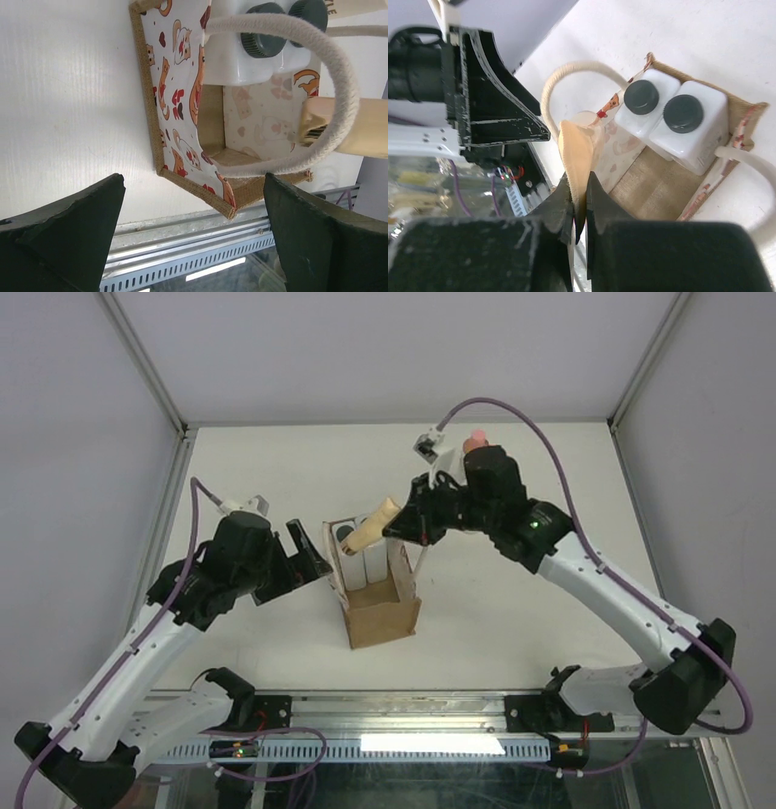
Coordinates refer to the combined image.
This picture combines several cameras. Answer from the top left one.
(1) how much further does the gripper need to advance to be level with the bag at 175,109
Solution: 9.4 cm in the pointing direction.
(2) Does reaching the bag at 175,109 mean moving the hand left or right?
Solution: Left for the bag at 175,109.
